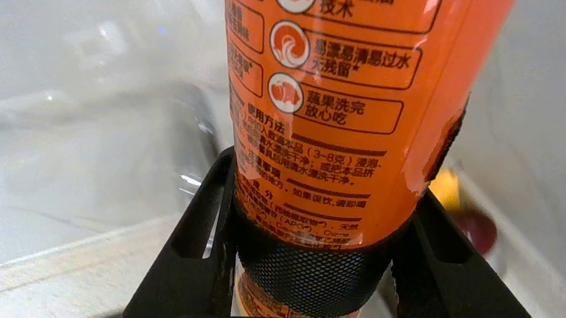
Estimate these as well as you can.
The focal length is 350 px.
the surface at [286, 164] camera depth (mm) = 63
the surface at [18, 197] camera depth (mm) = 427
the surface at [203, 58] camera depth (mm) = 385
